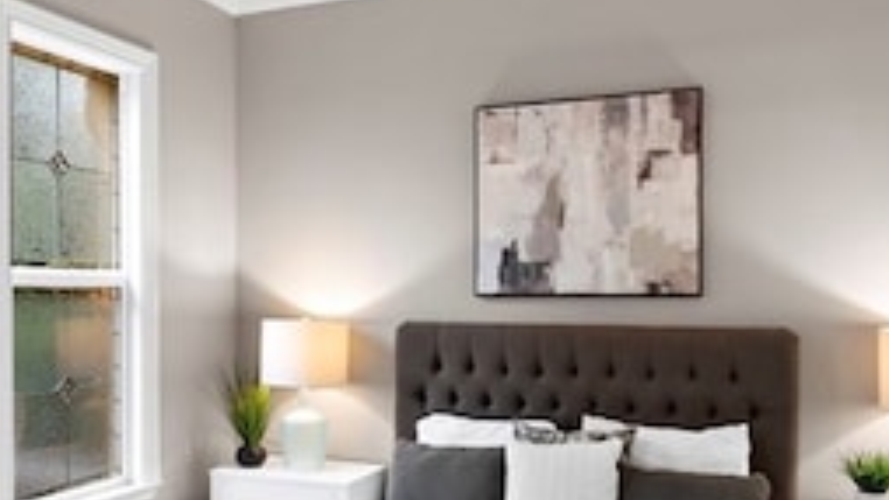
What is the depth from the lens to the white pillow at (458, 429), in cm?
343.9
